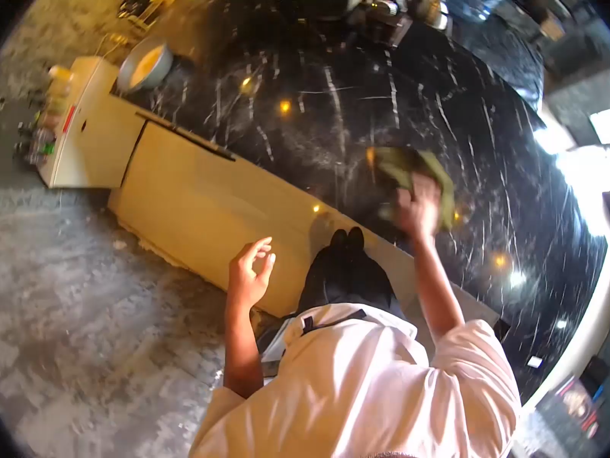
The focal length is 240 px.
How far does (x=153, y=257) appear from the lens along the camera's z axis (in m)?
1.58

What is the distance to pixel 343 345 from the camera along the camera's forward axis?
0.35 metres

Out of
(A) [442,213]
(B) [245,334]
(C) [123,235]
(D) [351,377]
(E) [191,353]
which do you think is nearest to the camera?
(D) [351,377]

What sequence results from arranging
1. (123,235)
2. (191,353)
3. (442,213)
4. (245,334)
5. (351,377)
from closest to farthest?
(351,377) → (245,334) → (442,213) → (191,353) → (123,235)

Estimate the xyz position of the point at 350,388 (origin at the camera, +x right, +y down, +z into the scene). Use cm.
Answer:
(5.4, 19.1, 23.1)

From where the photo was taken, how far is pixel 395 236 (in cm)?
58.2

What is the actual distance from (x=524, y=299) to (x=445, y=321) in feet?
1.90

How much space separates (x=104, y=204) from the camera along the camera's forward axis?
1.72 meters

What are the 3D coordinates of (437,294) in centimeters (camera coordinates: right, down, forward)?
(27.8, 13.6, 42.4)

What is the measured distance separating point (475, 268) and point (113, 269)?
184.3 centimetres

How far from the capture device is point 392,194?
0.57 meters

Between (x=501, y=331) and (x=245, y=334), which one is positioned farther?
(x=501, y=331)

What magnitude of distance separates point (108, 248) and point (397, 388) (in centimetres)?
190.2

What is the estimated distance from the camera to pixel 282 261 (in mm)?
1604

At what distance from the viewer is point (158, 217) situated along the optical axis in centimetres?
178.1

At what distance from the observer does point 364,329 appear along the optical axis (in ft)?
1.42

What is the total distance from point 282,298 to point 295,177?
1.18 m

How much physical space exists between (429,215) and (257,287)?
0.45m

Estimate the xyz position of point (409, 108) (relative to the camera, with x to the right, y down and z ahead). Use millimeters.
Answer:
(295, -345, 555)

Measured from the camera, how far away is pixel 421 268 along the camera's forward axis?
0.49 meters

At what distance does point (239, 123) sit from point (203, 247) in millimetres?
1398

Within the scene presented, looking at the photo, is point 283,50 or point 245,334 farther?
point 283,50

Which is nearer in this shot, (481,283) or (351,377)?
(351,377)
